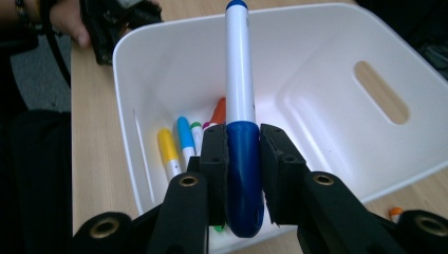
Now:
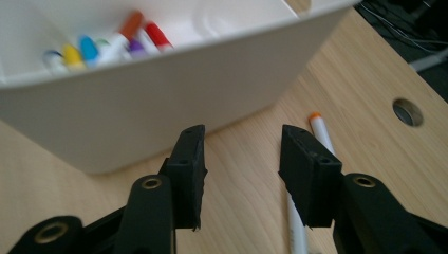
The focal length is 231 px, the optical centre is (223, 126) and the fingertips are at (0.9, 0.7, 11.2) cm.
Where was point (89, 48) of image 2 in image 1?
[186, 130]
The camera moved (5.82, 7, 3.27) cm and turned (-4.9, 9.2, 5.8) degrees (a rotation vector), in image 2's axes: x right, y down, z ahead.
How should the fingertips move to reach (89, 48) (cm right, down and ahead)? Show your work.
Match in image 1: (186, 130)
Lens distortion: small
With the camera's turn undone = (186, 130) rotated by (4.9, -9.2, -5.8) degrees = (146, 116)
Parallax in y = 116 - 48 = 68 px
Pixels from centre = 116 - 126 = -10 px
Depth = (focal length * move down - pixels from centre * move ahead) / parallax = (231 * 7 - (-10) * 3.27) / 68 = (1617 - (-32.7)) / 68 = 1649.7 / 68 = 24.3 cm
Right of the camera ≈ -14.3 cm
Down from the camera ≈ -8.4 cm
From the fingertips = (right, down, depth) - fingertips = (-14.3, -8.4, 24.3) - (0.9, 0.7, 11.2) = (-15.2, -9.1, 13.1) cm
Would closing now pinch that exact spot? no
